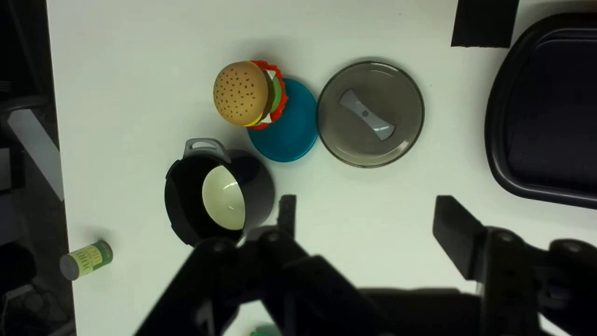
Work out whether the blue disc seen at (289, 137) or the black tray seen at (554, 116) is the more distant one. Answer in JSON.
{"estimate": "blue disc"}
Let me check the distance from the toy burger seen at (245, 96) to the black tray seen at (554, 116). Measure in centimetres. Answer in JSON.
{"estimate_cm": 29.5}
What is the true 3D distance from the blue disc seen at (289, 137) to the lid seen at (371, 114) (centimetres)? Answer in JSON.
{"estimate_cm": 10.2}
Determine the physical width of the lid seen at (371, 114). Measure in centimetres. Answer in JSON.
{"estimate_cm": 11.5}
